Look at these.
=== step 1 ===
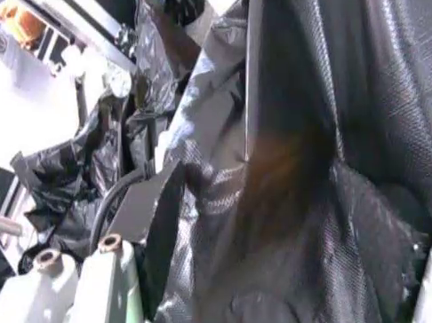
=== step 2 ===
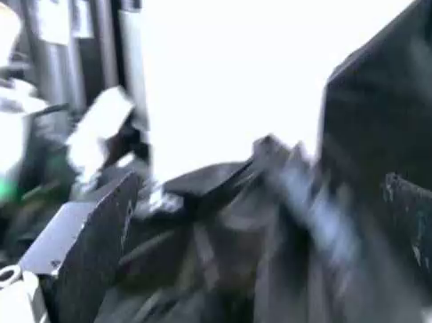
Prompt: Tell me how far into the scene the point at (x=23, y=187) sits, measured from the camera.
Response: 88.0 centimeters

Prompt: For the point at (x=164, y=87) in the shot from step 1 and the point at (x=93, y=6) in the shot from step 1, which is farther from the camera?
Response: the point at (x=93, y=6) in the shot from step 1

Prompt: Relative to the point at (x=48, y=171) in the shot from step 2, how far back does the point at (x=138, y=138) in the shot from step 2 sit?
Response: 46.6 centimeters

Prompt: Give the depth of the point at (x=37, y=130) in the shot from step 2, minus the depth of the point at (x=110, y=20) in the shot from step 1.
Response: -14.5 centimeters

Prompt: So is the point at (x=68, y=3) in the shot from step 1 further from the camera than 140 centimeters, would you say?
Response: nope

